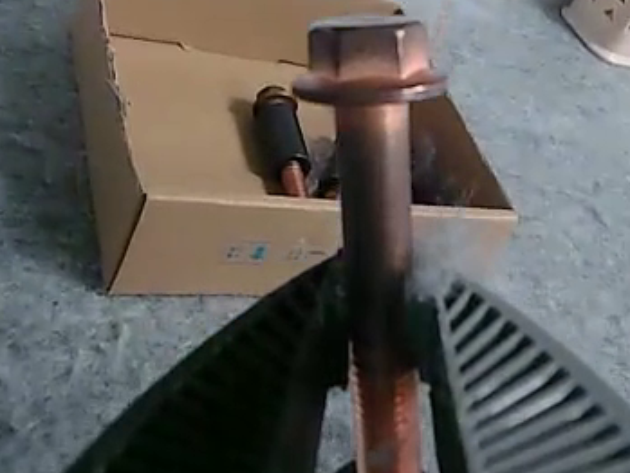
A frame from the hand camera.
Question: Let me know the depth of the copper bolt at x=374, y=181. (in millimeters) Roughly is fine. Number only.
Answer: 107

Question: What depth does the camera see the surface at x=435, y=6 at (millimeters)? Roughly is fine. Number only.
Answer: 557

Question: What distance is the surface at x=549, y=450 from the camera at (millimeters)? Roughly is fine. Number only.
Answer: 85

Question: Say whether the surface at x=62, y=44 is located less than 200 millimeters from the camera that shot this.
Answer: No.

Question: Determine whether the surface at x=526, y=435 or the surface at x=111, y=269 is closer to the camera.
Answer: surface at x=526, y=435

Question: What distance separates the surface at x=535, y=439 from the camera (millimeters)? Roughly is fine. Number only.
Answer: 88

